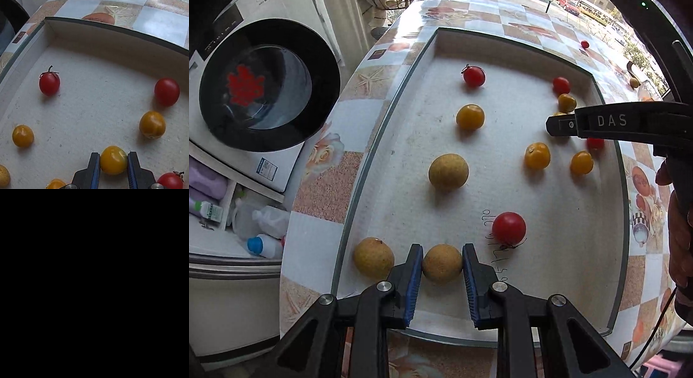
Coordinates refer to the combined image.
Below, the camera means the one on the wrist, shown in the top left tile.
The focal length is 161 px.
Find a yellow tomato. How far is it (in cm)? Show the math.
Position in the image: (113, 160)
Endpoints: (113, 145), (113, 175)
Apparent span = 175 - 145 = 30 px
True span ≈ 2.3 cm
Distance from the camera = focal length · true span / apparent span = 161 · 2.3 / 30 = 12.3 cm
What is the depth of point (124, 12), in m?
0.184
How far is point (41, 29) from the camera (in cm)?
16.2
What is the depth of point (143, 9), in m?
0.181
